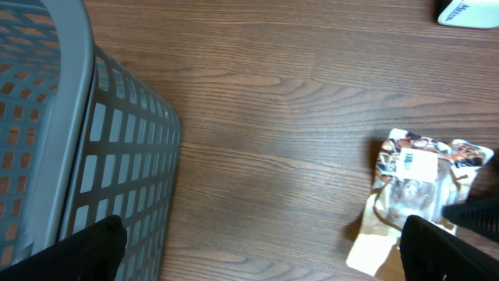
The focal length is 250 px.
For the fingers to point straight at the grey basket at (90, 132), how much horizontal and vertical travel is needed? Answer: 4.1 inches to the left and 0.2 inches up.
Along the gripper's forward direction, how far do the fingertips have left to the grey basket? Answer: Close to 3.2 inches.
